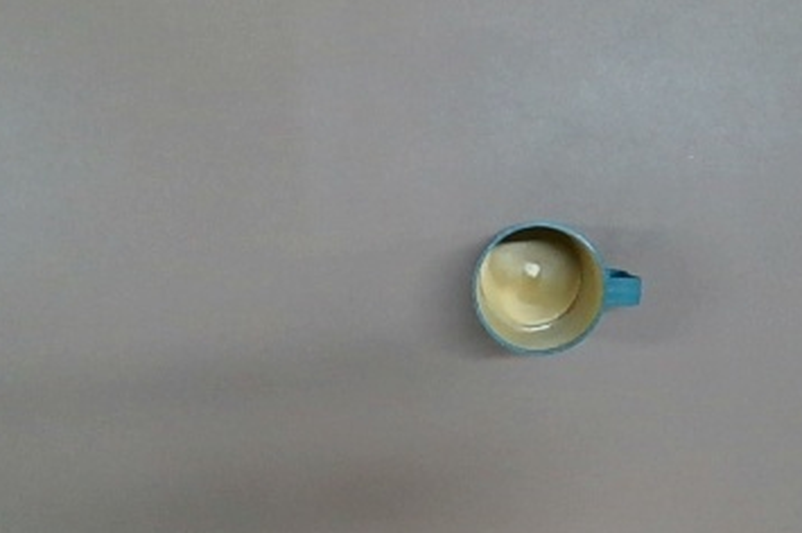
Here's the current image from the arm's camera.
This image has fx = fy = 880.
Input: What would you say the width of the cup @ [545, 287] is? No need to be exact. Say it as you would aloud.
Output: Nine centimetres
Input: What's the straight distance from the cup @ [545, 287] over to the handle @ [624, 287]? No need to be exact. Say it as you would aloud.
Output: Six centimetres
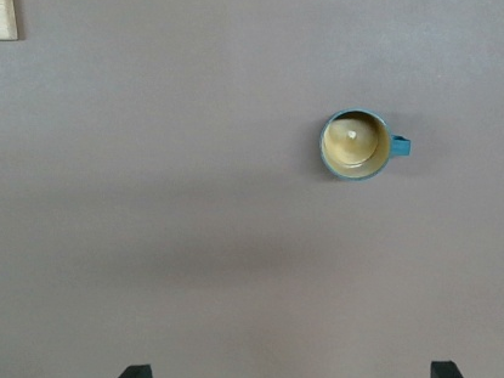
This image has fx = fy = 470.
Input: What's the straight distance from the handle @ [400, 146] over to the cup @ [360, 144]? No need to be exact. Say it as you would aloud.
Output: Five centimetres
